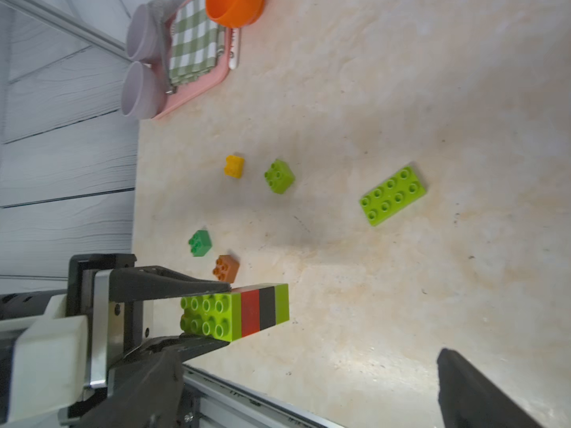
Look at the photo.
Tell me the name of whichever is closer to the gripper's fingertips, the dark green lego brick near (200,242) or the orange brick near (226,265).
orange brick
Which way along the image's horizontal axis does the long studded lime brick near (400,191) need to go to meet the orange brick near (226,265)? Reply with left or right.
left
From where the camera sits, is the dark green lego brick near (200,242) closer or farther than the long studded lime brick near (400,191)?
farther
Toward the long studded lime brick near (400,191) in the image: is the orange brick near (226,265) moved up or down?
up
